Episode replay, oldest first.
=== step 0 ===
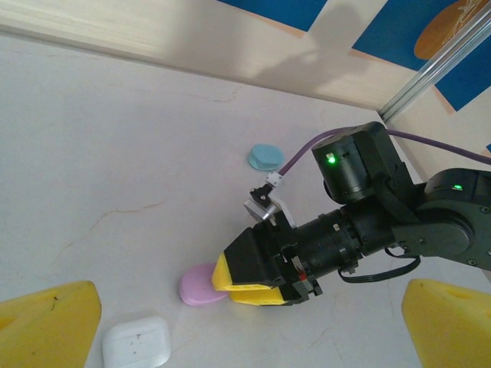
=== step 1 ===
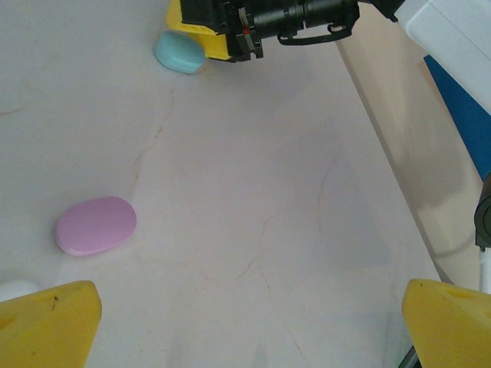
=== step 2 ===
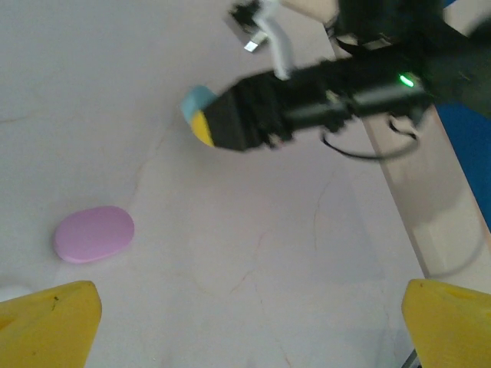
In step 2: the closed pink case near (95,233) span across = 4.1 cm
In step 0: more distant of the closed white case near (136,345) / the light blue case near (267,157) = the light blue case
